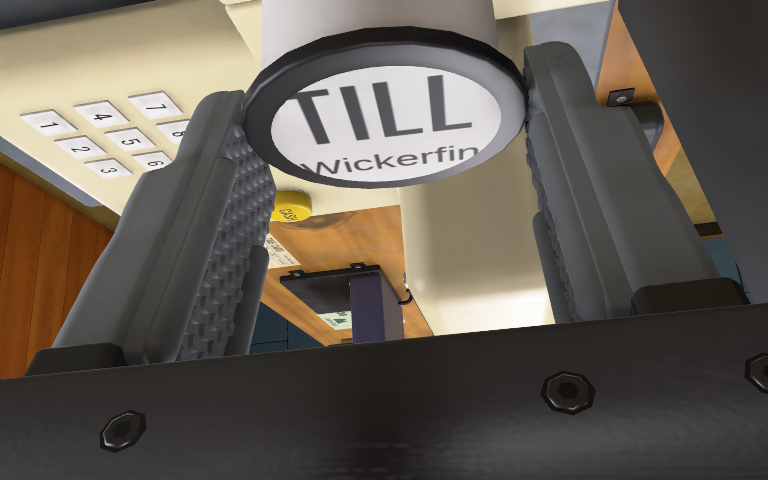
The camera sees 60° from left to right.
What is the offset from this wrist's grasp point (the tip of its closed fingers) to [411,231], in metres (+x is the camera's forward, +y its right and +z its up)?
(0.094, 0.009, -0.023)

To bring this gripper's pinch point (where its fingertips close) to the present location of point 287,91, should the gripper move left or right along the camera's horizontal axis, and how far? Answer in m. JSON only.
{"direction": "left", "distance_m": 0.019}

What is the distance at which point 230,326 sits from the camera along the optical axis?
0.12 meters

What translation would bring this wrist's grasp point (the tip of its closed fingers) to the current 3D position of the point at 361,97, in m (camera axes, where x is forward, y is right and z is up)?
(-0.023, -0.006, 0.001)

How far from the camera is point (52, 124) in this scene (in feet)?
1.07

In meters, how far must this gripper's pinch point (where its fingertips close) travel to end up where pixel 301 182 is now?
0.26

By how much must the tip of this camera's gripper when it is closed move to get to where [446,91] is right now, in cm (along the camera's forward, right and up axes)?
(-2.3, 1.0, 0.2)

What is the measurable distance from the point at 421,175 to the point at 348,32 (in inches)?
2.10

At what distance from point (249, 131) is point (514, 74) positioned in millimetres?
54

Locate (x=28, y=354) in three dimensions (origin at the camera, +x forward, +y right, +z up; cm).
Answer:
(250.3, -132.7, -42.7)

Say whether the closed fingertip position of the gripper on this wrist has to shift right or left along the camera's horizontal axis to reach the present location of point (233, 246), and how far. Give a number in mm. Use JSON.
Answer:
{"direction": "left", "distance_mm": 30}

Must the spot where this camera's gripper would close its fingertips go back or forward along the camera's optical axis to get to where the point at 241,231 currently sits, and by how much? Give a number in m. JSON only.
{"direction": "back", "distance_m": 0.019}

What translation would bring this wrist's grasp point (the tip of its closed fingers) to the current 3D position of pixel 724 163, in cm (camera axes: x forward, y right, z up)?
(2.3, 8.7, -0.6)

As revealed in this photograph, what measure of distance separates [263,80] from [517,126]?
0.180ft

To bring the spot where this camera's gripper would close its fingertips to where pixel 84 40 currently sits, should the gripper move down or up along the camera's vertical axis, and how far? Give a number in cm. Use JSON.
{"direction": "up", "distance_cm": 6.3}

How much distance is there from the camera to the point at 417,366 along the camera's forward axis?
6.6 cm

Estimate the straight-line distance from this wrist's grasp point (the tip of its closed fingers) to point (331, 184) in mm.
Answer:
23

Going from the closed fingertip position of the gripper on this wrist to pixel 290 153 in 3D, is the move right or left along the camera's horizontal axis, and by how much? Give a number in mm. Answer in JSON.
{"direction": "left", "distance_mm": 22}

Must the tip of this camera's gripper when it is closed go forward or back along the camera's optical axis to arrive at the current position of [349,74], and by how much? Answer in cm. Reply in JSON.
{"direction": "back", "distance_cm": 3.1}

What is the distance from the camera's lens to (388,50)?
11.5 centimetres
